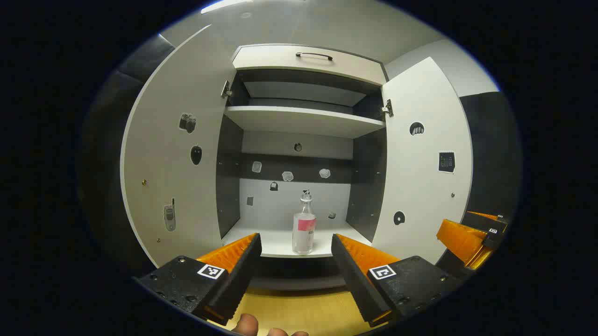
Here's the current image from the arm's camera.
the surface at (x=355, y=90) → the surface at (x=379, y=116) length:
15.1 cm
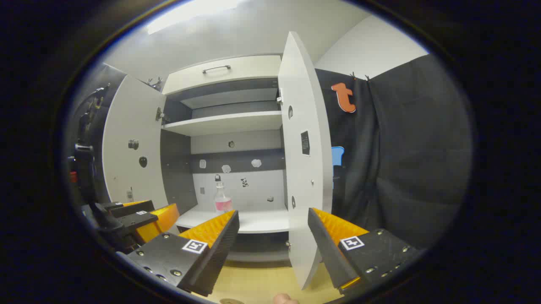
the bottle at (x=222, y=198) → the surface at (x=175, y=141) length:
36.0 cm
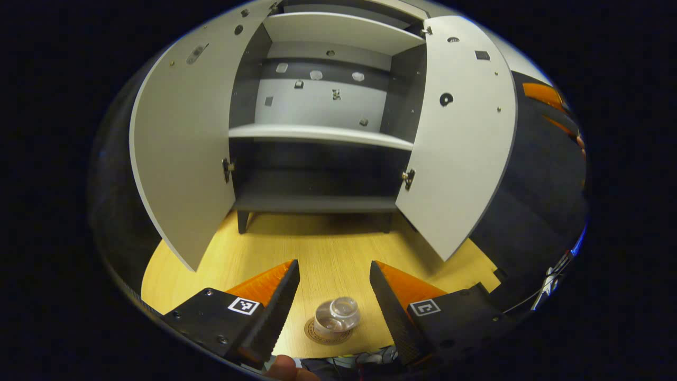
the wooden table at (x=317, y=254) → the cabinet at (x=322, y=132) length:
33.4 cm
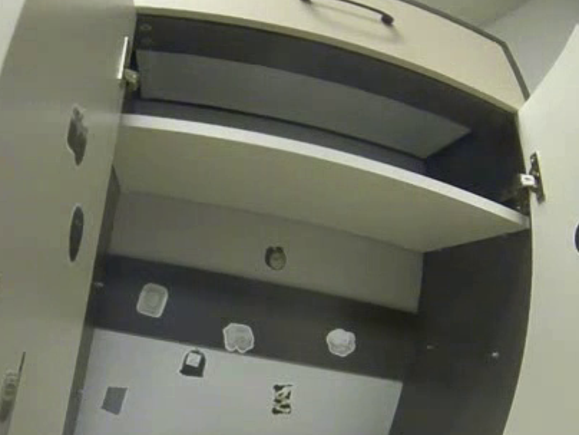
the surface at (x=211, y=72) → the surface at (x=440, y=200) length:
34.0 cm
